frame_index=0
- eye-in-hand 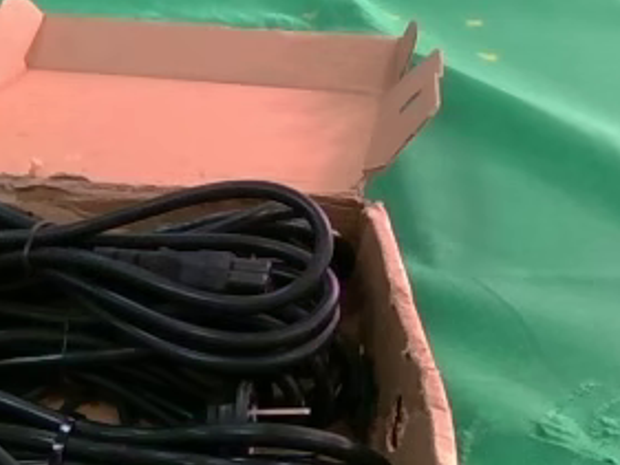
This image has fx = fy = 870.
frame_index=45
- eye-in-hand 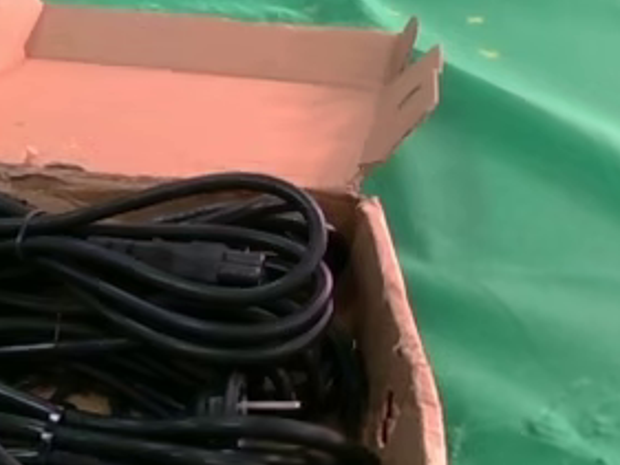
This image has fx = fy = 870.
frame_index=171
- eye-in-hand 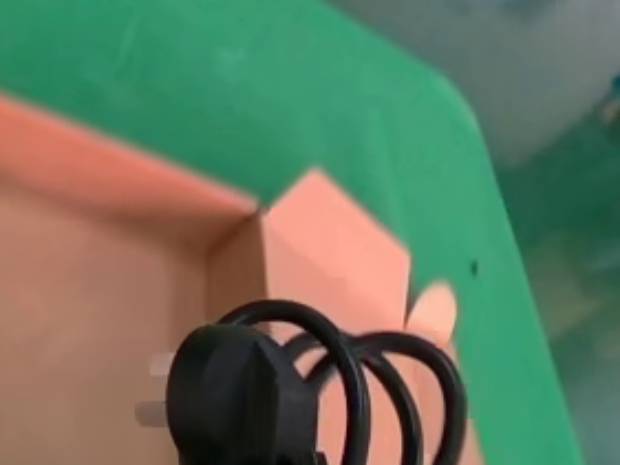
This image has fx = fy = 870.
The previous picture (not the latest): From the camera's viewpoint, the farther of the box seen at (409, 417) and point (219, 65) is point (219, 65).
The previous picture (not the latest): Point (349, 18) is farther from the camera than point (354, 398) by 285 mm.
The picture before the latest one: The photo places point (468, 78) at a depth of 520 mm.
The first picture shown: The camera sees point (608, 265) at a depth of 389 mm.
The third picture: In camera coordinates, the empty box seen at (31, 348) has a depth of 406 mm.
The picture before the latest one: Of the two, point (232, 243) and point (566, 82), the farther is point (566, 82).
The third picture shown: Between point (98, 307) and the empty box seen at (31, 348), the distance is 47 mm.
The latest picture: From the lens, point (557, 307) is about 2514 mm away.
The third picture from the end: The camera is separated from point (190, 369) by 292 mm.
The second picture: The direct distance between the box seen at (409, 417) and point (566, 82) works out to 322 mm.
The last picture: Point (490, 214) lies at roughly 793 mm from the camera.
